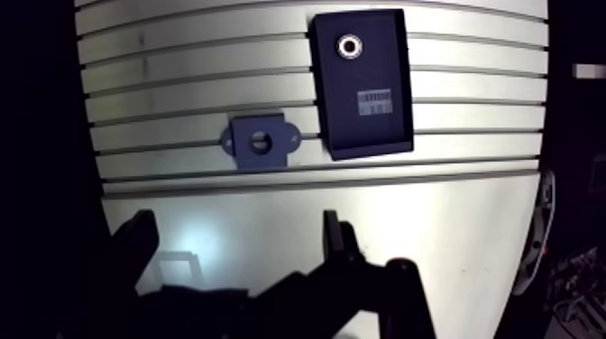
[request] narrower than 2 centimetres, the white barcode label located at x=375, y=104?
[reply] Nope.
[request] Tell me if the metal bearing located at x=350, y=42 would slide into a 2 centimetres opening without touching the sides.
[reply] Nope.
